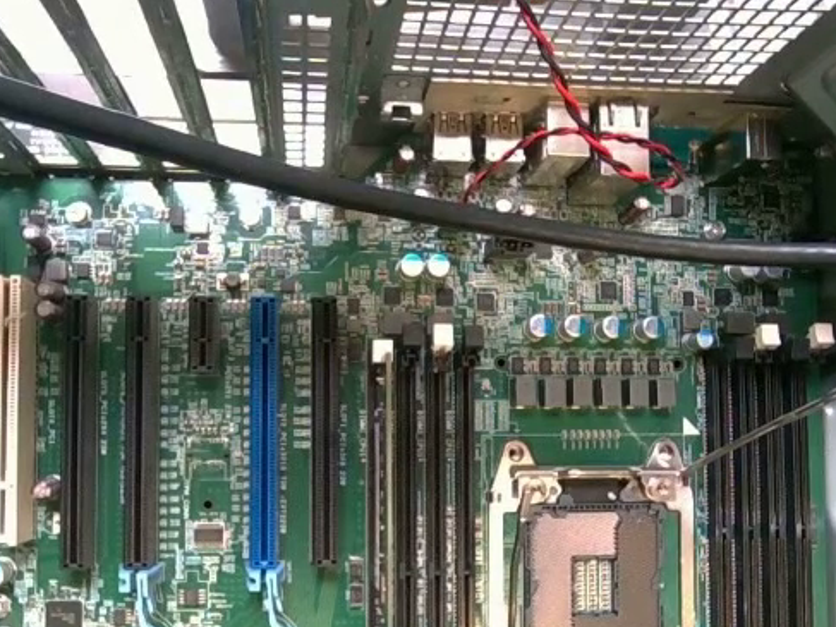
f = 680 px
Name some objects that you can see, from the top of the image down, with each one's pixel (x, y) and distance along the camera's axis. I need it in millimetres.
- black memory slot: [141, 315]; 224 mm
- black memory slot: [81, 322]; 221 mm
- black memory slot: [325, 404]; 229 mm

